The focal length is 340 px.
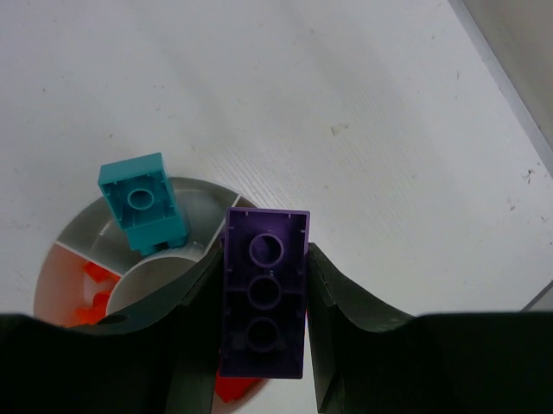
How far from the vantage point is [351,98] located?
1.038 feet

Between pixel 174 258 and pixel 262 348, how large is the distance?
73 millimetres

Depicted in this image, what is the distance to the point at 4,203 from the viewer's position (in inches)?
10.12

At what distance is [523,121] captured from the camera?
0.356 m

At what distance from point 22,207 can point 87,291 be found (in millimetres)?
102

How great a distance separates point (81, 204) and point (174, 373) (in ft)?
0.795

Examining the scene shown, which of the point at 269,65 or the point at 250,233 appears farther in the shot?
the point at 269,65

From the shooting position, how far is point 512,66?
1.163 ft

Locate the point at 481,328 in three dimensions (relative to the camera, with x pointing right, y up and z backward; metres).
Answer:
(0.020, -0.012, -0.033)

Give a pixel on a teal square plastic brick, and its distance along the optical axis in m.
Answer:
(143, 203), 0.176 m

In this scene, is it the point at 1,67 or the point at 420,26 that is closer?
the point at 1,67

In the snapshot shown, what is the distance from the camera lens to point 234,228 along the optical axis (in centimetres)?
13.3

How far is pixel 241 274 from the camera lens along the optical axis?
0.130 metres

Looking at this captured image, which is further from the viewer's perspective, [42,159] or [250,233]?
[42,159]

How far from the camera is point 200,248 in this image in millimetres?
199

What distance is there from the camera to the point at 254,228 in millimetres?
133

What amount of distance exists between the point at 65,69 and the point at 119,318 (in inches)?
10.66

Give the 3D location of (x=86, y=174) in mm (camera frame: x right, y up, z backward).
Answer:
(-152, 28, -269)

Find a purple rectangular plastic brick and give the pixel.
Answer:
(263, 294)
